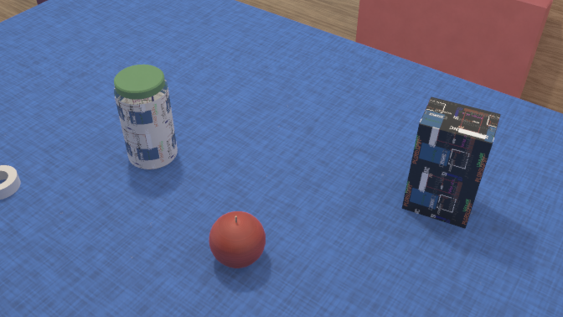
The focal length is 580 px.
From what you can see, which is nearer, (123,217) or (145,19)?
(123,217)

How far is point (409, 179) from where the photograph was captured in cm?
82.4

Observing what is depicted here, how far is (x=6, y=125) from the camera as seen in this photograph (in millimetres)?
1007

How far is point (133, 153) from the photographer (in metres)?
0.902

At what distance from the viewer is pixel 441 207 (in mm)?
831

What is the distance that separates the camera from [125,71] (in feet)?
2.816

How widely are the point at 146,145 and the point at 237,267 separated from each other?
0.822 ft

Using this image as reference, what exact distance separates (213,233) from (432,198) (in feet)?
1.030

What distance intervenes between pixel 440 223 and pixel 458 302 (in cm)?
13.2

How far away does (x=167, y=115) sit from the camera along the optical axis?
87.6 cm

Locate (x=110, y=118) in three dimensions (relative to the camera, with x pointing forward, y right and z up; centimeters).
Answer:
(102.2, -30.3, 7.0)

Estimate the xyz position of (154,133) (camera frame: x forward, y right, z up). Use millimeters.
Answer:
(874, -192, 37)

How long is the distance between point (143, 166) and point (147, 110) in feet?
0.368

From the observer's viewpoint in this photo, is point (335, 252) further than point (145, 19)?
No

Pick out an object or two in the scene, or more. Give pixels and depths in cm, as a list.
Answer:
- box (449,160): 77.4 cm
- jar (146,116): 84.8 cm

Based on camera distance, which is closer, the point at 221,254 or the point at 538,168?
the point at 221,254

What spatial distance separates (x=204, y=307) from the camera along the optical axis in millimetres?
740

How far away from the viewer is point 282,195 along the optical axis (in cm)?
88.5
